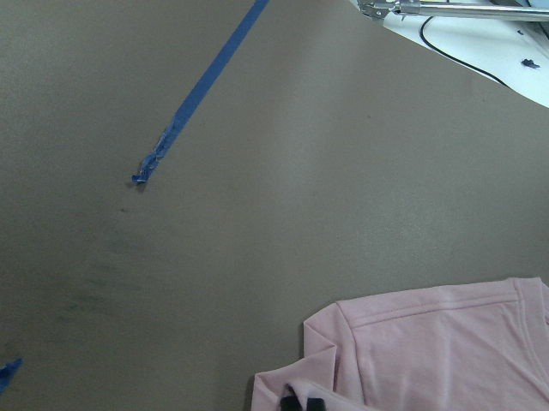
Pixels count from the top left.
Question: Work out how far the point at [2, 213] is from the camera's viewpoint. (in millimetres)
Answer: 213 mm or so.

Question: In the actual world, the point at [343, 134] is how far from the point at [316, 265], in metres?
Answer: Roughly 0.109 m.

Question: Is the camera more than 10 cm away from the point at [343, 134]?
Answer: Yes

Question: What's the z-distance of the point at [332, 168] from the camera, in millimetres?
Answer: 282 mm from the camera.

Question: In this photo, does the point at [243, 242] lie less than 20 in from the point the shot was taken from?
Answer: Yes

